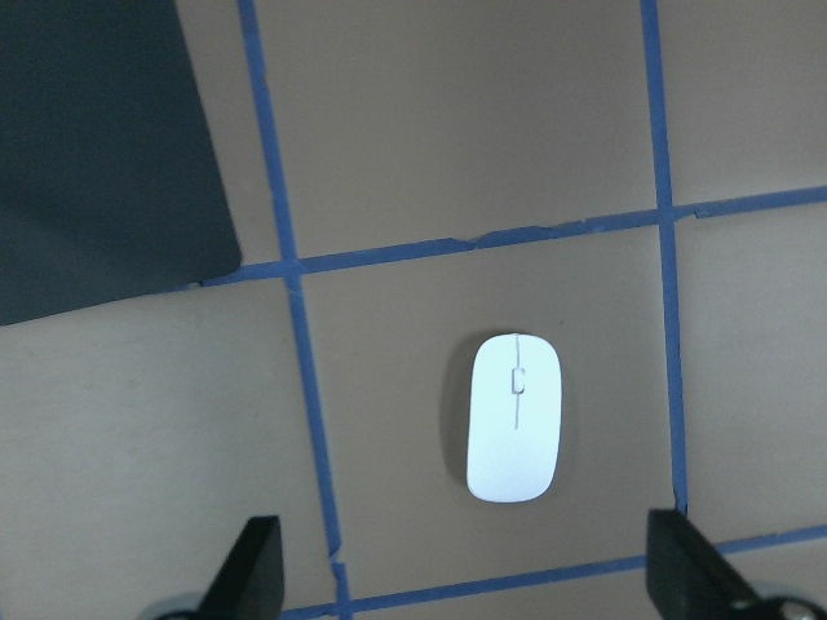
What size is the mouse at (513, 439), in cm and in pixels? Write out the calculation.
Actual size ≈ 11.4 cm
Edges: (510, 501), (519, 333)
Apparent size = √((519 − 510)² + (501 − 333)²) = 168 px
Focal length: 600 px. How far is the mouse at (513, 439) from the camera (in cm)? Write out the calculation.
Distance from the camera = focal length × actual size / apparent size = 600 × 11.4 / 168 = 40.7 cm
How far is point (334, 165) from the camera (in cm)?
36.6
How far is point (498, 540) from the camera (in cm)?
41.5
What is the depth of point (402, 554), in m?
0.414
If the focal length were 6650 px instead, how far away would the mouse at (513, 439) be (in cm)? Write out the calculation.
Distance from the camera = focal length × actual size / apparent size = 6650 × 11.4 / 168 = 451.2 cm
